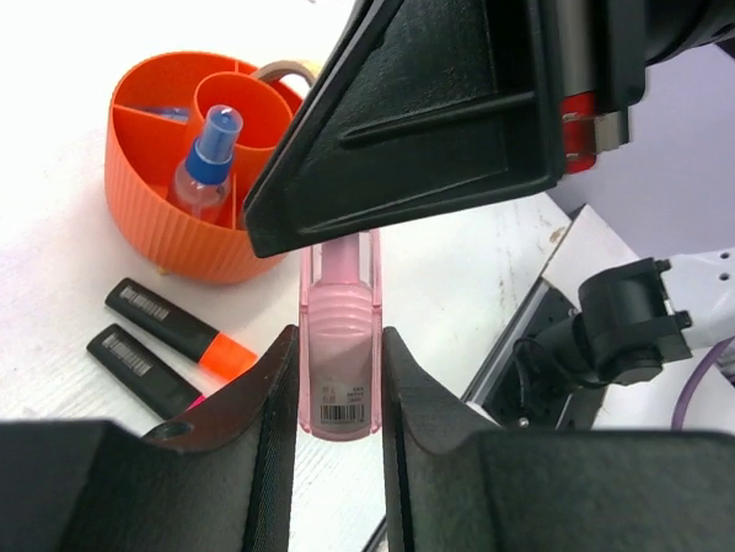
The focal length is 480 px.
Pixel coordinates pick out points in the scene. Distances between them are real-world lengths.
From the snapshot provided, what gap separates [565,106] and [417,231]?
1.238ft

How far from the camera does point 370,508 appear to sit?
340 mm

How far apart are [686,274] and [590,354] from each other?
95mm

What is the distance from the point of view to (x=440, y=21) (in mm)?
115

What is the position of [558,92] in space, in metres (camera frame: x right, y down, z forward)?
(0.046, -0.044, 0.115)

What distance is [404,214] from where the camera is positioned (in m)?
0.127

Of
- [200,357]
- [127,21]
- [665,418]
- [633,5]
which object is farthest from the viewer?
[665,418]

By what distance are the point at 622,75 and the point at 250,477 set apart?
4.62 inches

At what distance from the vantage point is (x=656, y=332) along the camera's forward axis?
0.355 metres

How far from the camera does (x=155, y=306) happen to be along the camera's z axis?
0.319 meters

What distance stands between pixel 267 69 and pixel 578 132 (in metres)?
0.268

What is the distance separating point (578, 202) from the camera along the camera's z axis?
68.4 centimetres

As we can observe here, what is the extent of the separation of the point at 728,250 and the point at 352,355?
35.4 cm

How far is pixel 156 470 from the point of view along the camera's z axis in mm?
42

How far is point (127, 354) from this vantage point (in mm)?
298

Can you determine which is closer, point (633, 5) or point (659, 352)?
point (633, 5)

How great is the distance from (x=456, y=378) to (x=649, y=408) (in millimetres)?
278

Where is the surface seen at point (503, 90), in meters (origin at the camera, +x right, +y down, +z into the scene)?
(0.034, -0.046, 0.120)

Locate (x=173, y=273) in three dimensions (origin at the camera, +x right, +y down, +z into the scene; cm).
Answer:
(-14.2, -0.2, 35.0)

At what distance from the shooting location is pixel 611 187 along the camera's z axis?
65.0cm

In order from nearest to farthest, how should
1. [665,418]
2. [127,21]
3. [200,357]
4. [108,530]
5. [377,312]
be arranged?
[108,530], [377,312], [200,357], [127,21], [665,418]

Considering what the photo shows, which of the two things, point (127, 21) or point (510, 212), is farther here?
point (510, 212)

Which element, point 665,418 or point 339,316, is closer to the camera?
point 339,316
